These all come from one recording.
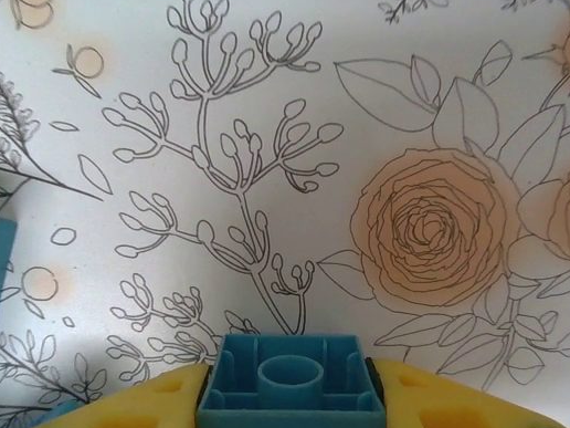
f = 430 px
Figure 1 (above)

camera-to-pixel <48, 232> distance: 0.104 m
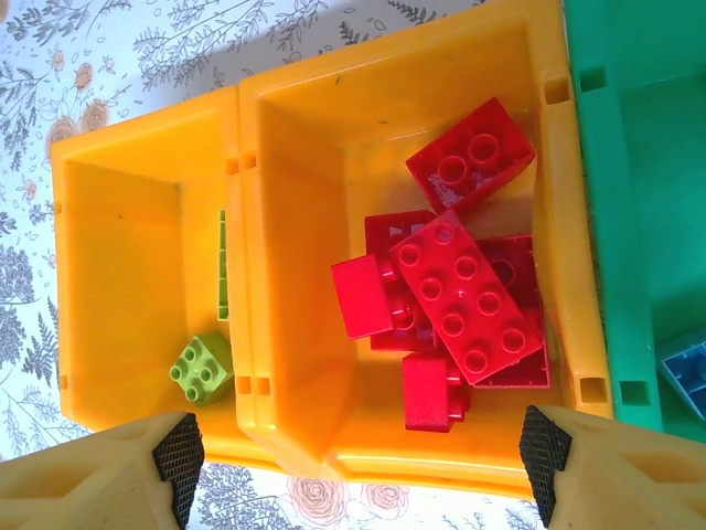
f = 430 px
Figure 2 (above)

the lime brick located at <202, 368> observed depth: 0.249 m
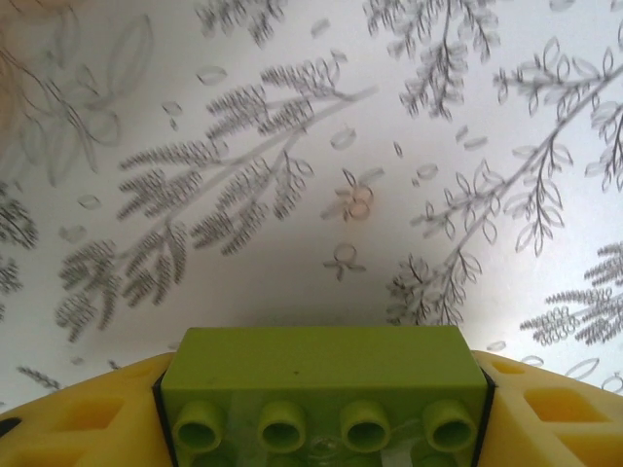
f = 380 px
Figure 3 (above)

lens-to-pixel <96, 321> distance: 0.110 m
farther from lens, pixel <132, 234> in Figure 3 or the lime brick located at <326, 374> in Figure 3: pixel <132, 234> in Figure 3
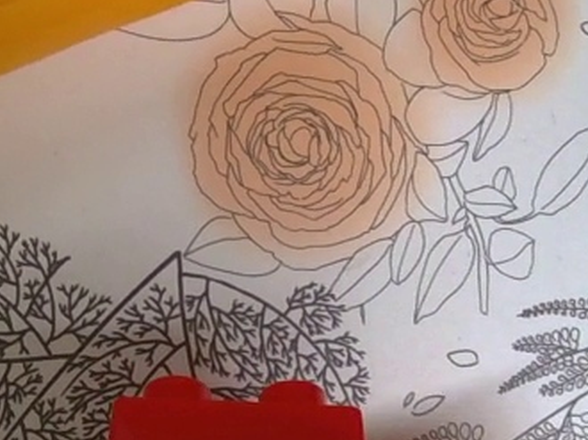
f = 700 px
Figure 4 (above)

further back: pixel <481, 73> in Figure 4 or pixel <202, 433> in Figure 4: pixel <481, 73> in Figure 4
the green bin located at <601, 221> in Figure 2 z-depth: 0.121 m
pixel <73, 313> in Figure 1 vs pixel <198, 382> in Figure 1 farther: pixel <73, 313> in Figure 1
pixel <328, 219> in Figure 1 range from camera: 0.103 m
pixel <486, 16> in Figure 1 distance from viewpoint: 0.097 m
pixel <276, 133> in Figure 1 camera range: 0.101 m
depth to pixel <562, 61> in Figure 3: 0.093 m
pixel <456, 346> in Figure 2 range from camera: 0.167 m
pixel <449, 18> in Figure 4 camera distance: 0.130 m
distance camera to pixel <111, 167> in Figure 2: 0.236 m
